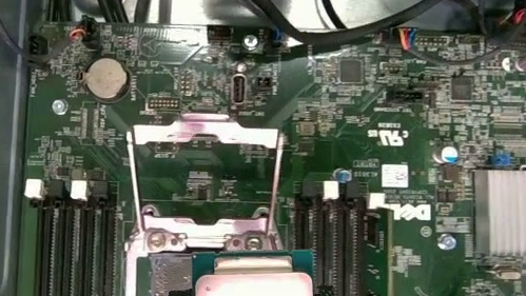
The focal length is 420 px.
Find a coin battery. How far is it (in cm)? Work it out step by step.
Pixel: (106, 75)
Endpoints: (91, 63), (123, 95)
Size in the image = √((123 - 91)² + (95 - 63)²) = 45 px
Physical size ≈ 2.3 cm
Depth = focal length × physical size / size in the image = 420 × 2.3 / 45 = 21.5 cm
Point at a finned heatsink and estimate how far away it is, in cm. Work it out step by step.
Pixel: (519, 212)
Endpoints: (521, 171), (521, 255)
Size in the image = 255 - 171 = 84 px
Physical size ≈ 4.1 cm
Depth = focal length × physical size / size in the image = 420 × 4.1 / 84 = 20.5 cm
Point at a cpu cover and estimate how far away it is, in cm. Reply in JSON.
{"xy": [201, 133], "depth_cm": 20.8}
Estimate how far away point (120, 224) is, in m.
0.204
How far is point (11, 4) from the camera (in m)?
0.194
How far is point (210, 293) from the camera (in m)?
0.145
